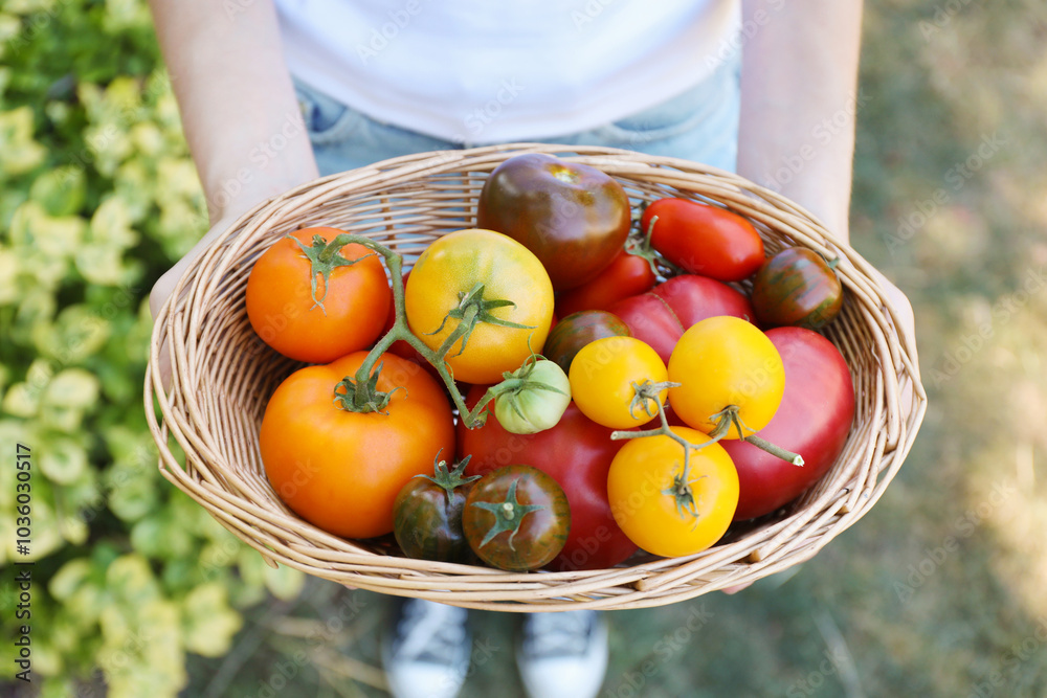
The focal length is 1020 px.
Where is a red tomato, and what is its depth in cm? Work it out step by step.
Location: (798, 424)
Edge pixels: (762, 514), (827, 340)
Apparent span = sqrt((827 - 762)^2 + (514 - 340)^2) = 186 px
True span ≈ 8.5 cm
Depth = focal length * true span / apparent span = 1020 * 8.5 / 186 = 46.6 cm
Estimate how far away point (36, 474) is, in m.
0.632
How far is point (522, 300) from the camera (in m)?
0.455
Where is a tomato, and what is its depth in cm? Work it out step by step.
Location: (353, 444)
Edge pixels: (271, 483), (445, 398)
Apparent span = sqrt((445 - 271)^2 + (483 - 398)^2) = 194 px
True span ≈ 8.7 cm
Depth = focal length * true span / apparent span = 1020 * 8.7 / 194 = 45.7 cm
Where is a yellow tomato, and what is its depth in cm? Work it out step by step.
Location: (497, 283)
Edge pixels: (433, 242), (525, 358)
Apparent span = sqrt((525 - 433)^2 + (358 - 242)^2) = 148 px
True span ≈ 6.7 cm
Depth = focal length * true span / apparent span = 1020 * 6.7 / 148 = 46.2 cm
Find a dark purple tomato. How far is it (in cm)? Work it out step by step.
Location: (557, 215)
Edge pixels: (487, 178), (622, 247)
Apparent span = sqrt((622 - 487)^2 + (247 - 178)^2) = 152 px
True span ≈ 7.3 cm
Depth = focal length * true span / apparent span = 1020 * 7.3 / 152 = 49.0 cm
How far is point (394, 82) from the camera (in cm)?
59.4
